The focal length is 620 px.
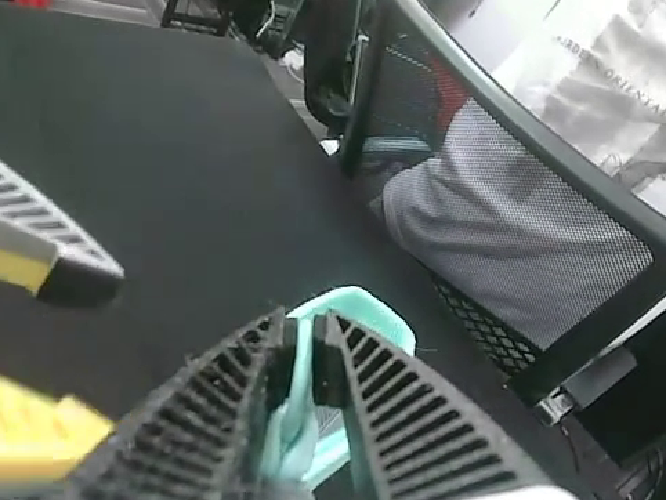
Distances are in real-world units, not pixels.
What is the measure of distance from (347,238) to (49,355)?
24.9cm

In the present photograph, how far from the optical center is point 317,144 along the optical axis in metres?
0.600

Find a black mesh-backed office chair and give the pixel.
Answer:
(514, 234)

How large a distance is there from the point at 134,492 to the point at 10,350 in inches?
12.19

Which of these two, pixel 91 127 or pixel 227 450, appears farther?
pixel 91 127

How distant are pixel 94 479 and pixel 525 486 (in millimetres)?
56

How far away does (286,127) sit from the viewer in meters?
0.596

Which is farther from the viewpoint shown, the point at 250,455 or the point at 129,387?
the point at 129,387

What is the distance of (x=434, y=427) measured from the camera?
9.4 centimetres

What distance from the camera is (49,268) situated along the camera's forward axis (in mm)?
130

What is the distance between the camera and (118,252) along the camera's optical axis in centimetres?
42.2

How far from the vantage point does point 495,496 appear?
83 mm

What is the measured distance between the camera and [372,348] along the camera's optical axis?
0.114 metres

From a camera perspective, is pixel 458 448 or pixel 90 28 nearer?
pixel 458 448

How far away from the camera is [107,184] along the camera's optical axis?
17.91 inches

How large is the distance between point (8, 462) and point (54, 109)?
1.418 ft

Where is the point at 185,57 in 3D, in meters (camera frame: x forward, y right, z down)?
(0.599, -0.139, -0.183)

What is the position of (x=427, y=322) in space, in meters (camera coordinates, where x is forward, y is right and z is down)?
(0.504, 0.077, 0.059)
